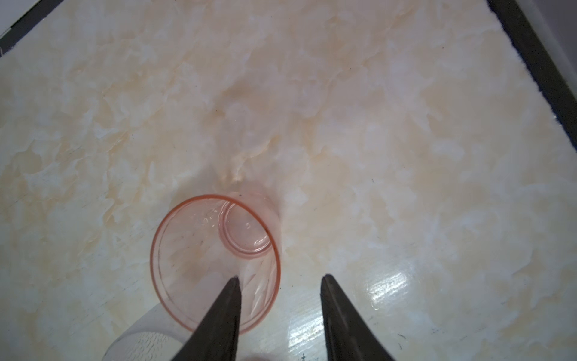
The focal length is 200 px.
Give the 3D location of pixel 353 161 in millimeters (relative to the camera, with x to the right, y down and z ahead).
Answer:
(63, -8, 173)

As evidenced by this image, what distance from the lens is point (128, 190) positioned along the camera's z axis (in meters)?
0.20

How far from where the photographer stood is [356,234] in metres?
0.17

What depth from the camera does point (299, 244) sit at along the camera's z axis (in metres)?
0.18

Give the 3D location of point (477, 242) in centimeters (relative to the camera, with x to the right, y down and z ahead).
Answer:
(16.1, 5.4, 16.4)

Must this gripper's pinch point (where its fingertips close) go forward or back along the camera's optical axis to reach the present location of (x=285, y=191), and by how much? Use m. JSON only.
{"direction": "forward", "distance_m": 0.086}

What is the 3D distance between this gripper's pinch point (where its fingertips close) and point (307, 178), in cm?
9.8

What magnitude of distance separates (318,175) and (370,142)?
0.05 meters

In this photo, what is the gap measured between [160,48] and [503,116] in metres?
0.30

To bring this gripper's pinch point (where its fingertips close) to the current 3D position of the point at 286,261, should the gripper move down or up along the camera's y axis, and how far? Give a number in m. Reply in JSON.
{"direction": "down", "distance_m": 0.026}

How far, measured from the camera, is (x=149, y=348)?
0.11m

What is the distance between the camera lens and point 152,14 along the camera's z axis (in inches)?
7.43

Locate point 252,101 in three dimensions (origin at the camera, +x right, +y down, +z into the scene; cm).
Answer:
(-2.4, -5.9, 18.1)

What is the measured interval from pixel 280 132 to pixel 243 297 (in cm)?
14.1

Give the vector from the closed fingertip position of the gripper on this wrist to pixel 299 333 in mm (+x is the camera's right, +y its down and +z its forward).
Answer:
(18, 88, 90)

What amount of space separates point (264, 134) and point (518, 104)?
20.3 cm

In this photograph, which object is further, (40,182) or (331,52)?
(40,182)

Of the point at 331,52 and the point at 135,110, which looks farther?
the point at 135,110

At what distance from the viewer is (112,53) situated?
0.20 metres

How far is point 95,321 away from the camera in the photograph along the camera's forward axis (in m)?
0.21

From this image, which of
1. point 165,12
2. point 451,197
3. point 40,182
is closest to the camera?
point 451,197

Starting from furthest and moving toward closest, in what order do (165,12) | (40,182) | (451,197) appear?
(40,182) → (165,12) → (451,197)

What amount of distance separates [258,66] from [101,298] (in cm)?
26.7

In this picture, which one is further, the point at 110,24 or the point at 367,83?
the point at 110,24

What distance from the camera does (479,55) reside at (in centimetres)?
15.9

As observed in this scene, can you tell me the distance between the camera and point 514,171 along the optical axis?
15.9 centimetres

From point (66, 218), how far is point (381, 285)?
0.31m
